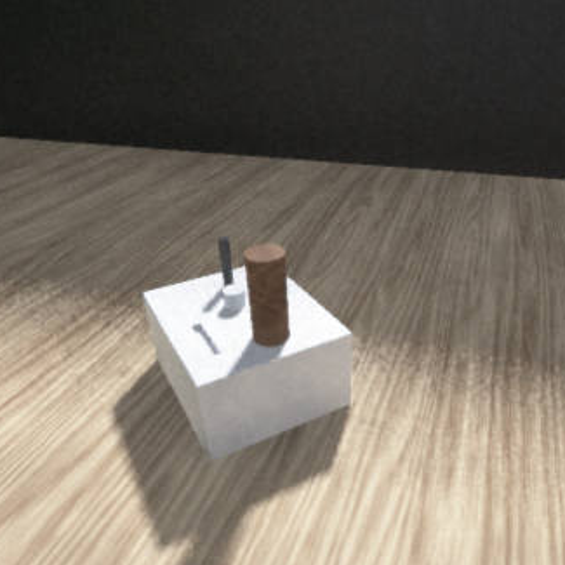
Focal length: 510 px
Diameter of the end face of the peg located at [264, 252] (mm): 17 mm
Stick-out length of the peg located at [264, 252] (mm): 41 mm
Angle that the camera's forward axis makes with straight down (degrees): 62 degrees
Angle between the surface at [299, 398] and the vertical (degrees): 0 degrees
